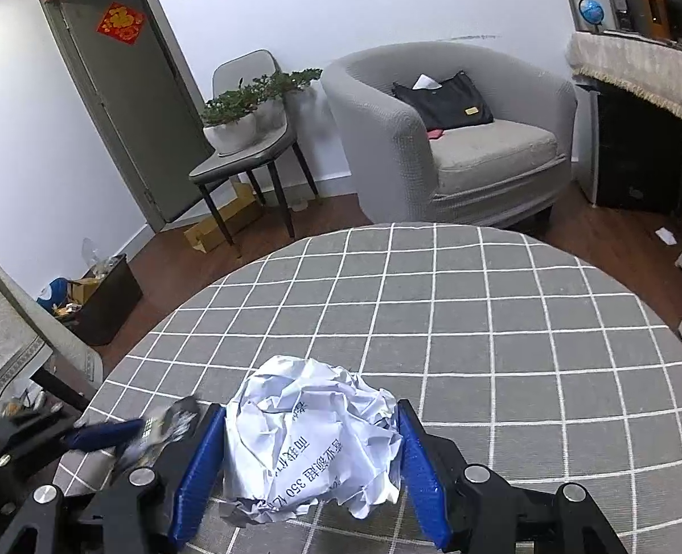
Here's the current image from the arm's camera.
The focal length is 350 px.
Of point x=533, y=526 and the crumpled white paper ball at pixel x=310, y=445, which one is farther from the camera?
Answer: The crumpled white paper ball at pixel x=310, y=445
Tell me the distance between the blurred pack at pixel x=173, y=422 and the crumpled white paper ball at pixel x=310, y=445.
Answer: 12.8 centimeters
Would the blurred pack at pixel x=173, y=422 be farther from the viewpoint than point x=393, y=55? (yes/no)
Answer: No
what is distance of point x=568, y=291 to the camera
Answer: 21.3 centimeters
How far does the grey armchair at pixel x=452, y=132 lie from the point of view of this shot?
Answer: 103.2 centimeters
Not the pixel distance, the real one: how far is the table at pixel x=481, y=331 from the grey armchair at pixel x=452, y=132?
Answer: 100.5 centimeters
nearer the camera? the table at pixel x=481, y=331 or point x=192, y=549
Answer: Point x=192, y=549
